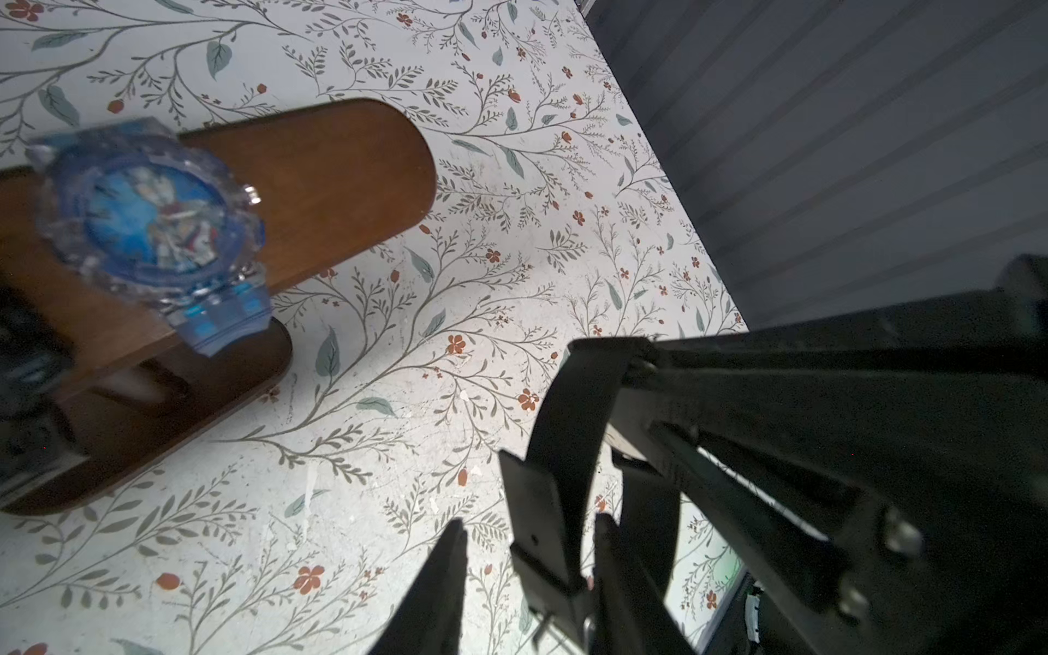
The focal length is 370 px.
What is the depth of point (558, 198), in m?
0.403
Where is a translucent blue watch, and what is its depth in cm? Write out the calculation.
Pixel: (147, 219)
Opposite edges: (111, 292), (202, 150)
Apparent span = √((202 − 111)² + (292 − 150)²) = 169 px
Real span ≈ 3.7 cm
Depth = focal length × real span / apparent span = 370 × 3.7 / 169 = 8.1 cm
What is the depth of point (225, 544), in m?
0.194
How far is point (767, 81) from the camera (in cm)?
46.7
